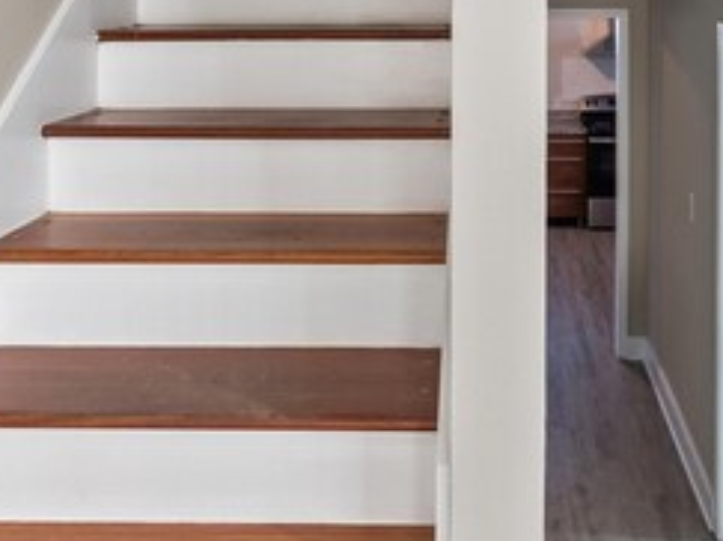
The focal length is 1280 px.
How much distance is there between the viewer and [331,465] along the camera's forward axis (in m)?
1.95

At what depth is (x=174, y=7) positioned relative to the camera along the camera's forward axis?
10.4 ft

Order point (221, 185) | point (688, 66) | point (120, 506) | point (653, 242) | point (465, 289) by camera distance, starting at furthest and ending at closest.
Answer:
1. point (653, 242)
2. point (688, 66)
3. point (221, 185)
4. point (120, 506)
5. point (465, 289)

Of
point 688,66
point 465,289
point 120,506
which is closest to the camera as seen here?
point 465,289

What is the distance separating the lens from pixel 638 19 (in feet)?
19.4

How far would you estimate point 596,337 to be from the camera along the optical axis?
6998 millimetres

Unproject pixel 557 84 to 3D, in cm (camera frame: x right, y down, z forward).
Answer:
(160, -151, 1028)

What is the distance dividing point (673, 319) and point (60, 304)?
3.71 m

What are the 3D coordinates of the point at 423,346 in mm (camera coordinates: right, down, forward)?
(110, 128, 2235)

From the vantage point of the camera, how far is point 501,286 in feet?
5.53

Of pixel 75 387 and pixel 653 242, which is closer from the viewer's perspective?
pixel 75 387

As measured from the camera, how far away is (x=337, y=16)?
310 centimetres

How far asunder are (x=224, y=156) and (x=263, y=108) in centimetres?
37

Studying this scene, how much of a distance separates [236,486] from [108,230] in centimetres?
66

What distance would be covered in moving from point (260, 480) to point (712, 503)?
3.05m

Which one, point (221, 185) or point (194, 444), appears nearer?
point (194, 444)

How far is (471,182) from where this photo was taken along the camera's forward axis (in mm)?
1669

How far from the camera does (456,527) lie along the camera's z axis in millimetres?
1756

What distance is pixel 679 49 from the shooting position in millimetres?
5030

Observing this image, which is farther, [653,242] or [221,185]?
[653,242]

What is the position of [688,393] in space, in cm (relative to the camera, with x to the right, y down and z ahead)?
(131, 49, 511)

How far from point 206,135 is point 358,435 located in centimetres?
83

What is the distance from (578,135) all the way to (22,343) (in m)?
7.80
